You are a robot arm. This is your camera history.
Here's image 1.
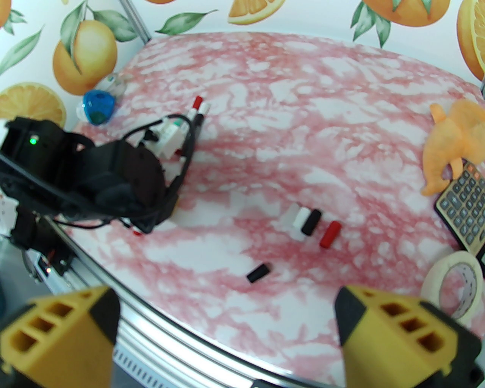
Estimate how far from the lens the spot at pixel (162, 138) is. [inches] 13.1 in
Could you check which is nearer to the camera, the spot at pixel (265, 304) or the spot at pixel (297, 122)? the spot at pixel (265, 304)
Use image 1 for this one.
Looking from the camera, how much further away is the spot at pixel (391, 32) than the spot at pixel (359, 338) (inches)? 14.3 in
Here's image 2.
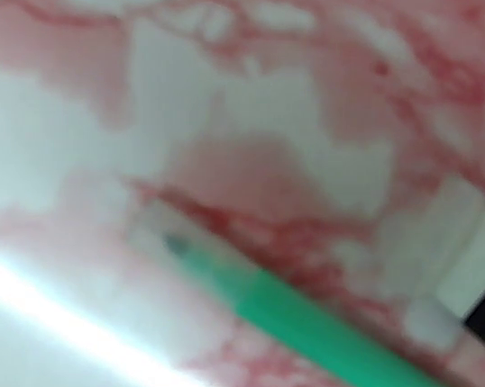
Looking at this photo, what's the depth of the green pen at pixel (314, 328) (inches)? 6.6 in
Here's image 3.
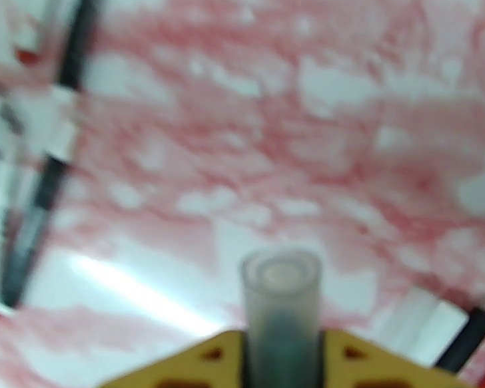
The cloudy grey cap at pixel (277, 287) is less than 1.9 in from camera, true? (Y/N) N
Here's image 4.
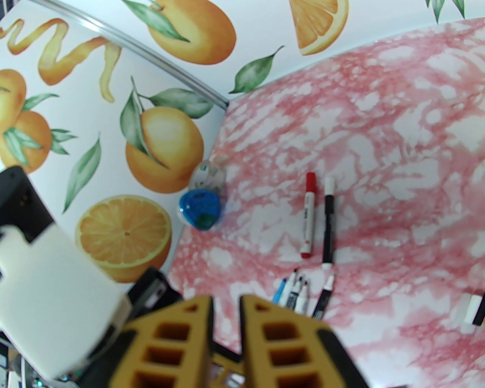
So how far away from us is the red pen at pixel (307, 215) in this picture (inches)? 14.9 in
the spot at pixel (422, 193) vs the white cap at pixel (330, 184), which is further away the white cap at pixel (330, 184)
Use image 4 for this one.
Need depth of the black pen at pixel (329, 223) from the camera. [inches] 13.4 in
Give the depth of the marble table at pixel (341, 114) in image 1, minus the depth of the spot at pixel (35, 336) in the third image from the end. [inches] 9.5 in
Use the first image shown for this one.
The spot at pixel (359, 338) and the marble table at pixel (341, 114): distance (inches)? 16.6 in
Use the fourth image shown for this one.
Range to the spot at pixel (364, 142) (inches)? 14.1 in
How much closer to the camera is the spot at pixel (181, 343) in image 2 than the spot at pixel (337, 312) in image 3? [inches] 1.3 in
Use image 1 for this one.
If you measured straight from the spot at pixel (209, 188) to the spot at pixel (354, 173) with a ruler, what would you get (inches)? 9.2 in
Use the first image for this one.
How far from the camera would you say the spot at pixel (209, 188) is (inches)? 16.4 in
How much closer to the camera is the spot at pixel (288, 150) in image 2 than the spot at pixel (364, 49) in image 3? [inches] 1.2 in
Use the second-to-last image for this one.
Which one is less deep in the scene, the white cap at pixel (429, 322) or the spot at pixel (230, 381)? the spot at pixel (230, 381)
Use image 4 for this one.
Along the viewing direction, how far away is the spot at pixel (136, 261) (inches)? 27.8 in
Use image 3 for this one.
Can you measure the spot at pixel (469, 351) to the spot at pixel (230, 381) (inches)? 6.2 in
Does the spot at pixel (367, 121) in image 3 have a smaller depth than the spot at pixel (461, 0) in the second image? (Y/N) N
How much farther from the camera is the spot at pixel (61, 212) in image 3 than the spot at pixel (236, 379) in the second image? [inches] 2.5 in
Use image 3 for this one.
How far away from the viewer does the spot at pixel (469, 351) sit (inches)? 7.1 in
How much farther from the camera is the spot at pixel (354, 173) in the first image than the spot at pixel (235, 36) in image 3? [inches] 5.7 in
